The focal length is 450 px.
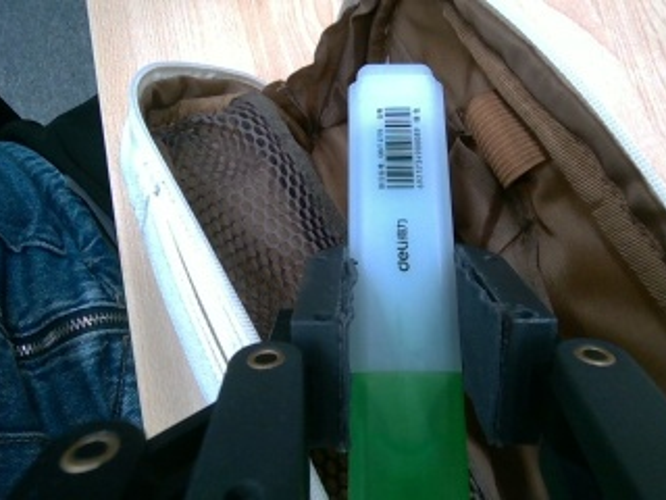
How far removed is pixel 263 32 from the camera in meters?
0.242

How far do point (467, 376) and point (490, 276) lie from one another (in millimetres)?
20

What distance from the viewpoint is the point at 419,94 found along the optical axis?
114mm

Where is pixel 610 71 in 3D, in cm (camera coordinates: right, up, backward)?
(13.6, 8.7, -21.1)

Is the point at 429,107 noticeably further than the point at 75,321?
No

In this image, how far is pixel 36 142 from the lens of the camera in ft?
1.066

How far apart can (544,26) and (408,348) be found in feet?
0.688

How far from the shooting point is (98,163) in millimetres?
301

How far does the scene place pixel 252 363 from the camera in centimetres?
6.9

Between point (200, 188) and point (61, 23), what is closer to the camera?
point (200, 188)

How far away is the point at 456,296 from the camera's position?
0.302ft

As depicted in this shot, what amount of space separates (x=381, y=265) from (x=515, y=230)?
0.068 metres

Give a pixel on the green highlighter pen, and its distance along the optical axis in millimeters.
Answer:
[402, 251], 96 millimeters

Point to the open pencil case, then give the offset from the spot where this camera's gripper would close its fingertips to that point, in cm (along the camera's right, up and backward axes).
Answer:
(182,273), offset (-5.4, 0.0, -0.5)

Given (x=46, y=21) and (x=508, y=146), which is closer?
(x=508, y=146)

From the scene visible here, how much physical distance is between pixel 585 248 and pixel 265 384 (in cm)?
9.1

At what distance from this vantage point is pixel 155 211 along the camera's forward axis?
4.79 inches

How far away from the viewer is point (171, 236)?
0.393 ft

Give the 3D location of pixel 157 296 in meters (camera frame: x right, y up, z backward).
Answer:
(-0.078, -0.021, -0.207)
